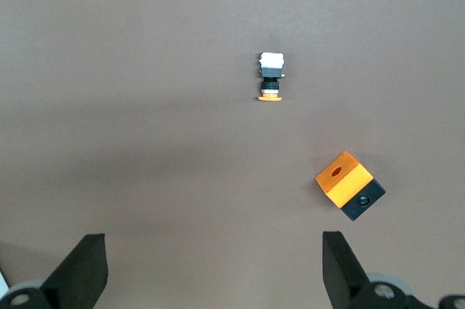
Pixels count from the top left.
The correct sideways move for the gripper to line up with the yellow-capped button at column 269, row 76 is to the right.
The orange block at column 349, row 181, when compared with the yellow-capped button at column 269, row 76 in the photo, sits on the right.
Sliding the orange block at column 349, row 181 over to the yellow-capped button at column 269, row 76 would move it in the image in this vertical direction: up.
